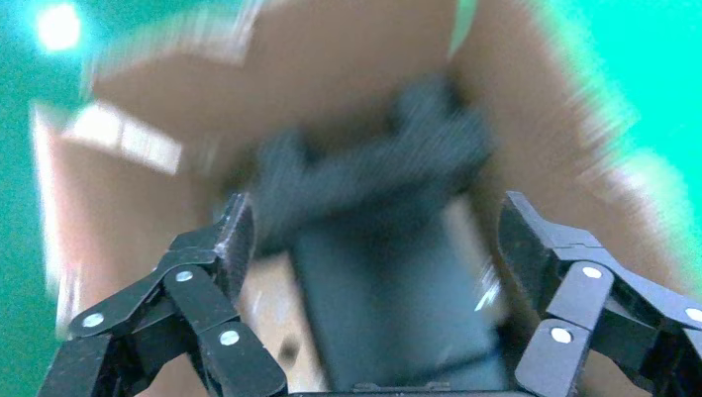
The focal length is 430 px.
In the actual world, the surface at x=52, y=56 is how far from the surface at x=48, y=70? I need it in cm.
About 1.4 cm

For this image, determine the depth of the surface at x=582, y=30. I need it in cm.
About 33.5 cm

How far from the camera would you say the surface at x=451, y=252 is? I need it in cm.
About 33.9 cm

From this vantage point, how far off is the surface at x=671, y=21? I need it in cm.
About 32.4 cm

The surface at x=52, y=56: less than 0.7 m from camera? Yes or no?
Yes

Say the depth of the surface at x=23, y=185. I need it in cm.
About 40.9 cm

